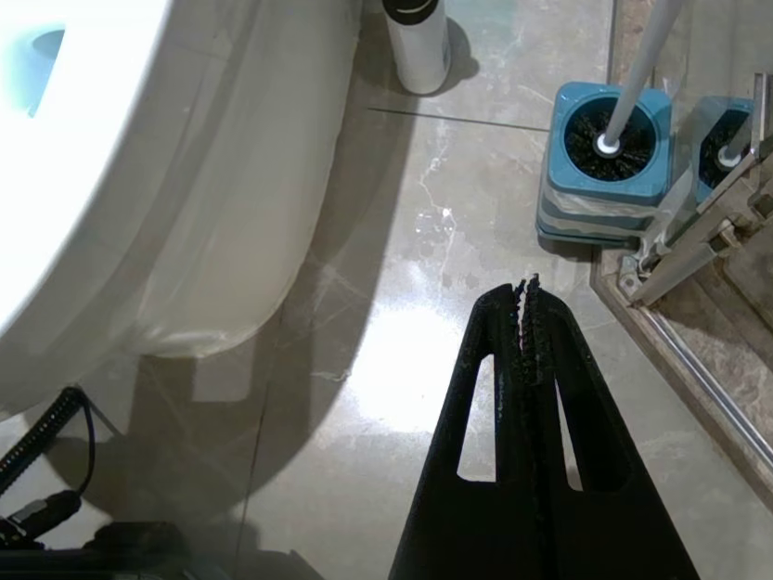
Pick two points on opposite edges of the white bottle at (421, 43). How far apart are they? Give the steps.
Real size ≈ 5.9 cm
Edges: (392, 49), (448, 39)
Apparent size = √((448 - 392)² + (49 - 39)²) = 57 px
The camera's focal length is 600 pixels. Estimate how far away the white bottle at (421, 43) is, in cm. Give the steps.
Distance from the camera = focal length · real size / apparent size = 600 · 5.9 / 57 = 62.1 cm
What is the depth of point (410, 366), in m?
0.654
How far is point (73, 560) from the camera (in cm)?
42.2
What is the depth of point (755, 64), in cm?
35.0
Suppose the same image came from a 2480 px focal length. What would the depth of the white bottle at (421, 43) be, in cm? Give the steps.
Distance from the camera = focal length · real size / apparent size = 2480 · 5.9 / 57 = 256.7 cm
